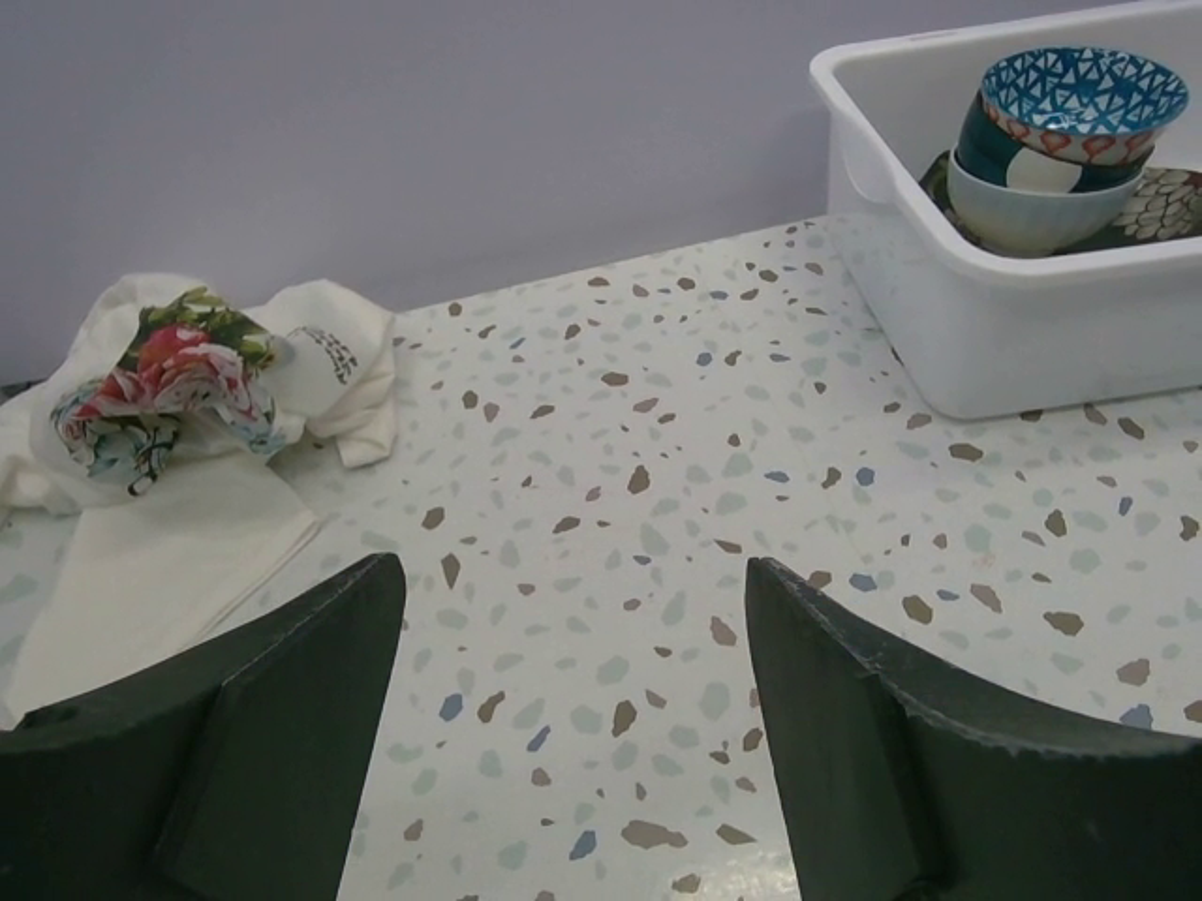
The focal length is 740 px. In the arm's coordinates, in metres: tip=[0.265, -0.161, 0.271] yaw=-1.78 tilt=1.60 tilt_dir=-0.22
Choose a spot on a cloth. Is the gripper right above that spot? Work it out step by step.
Cloth: at (177, 393)
Going straight down, the gripper lands at: (652, 891)
Error right in the image ≈ -0.258 m
Error up in the image ≈ 0.237 m
Image right, in the arm's axes = (cos(yaw), sin(yaw)) = (cos(-1.78), sin(-1.78)) = (-0.208, -0.978)
Image up, in the arm's axes = (-sin(yaw), cos(yaw)) = (0.978, -0.208)
Move = error right · image right + error up · image up = -0.258 · (-0.208, -0.978) + 0.237 · (0.978, -0.208) = (0.285, 0.203) m
Target = tip + move = (0.265, -0.161) + (0.285, 0.203) = (0.550, 0.042) m
Length of the move = √(0.285² + 0.203²) = 0.350 m
Lined up (within 0.02 m)? 0.350 ≥ 0.02, so no
